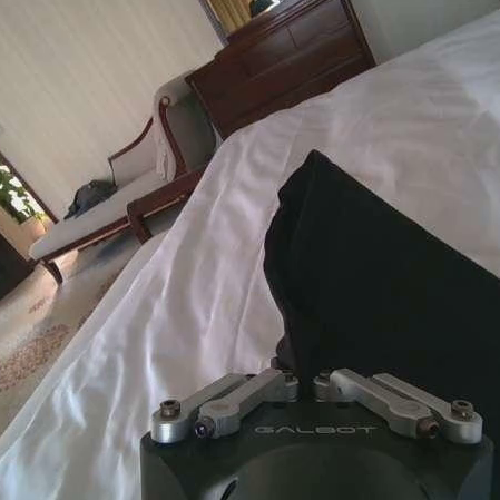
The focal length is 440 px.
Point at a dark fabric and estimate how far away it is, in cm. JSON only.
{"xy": [95, 193], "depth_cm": 365.1}
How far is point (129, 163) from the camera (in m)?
3.73
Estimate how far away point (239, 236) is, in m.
0.77
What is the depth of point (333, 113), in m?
1.14
